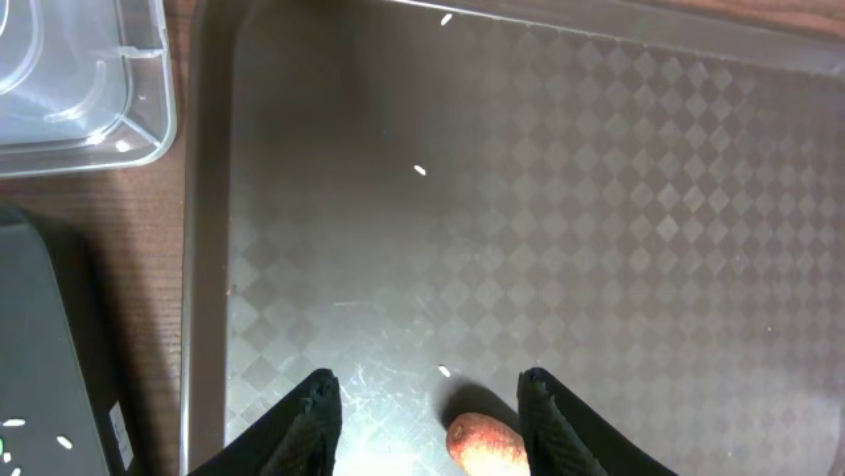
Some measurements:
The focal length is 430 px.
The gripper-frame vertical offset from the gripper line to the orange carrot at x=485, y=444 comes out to 3.9 inches down.
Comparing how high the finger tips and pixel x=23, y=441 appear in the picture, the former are higher.
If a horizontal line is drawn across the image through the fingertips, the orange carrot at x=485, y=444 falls below it.
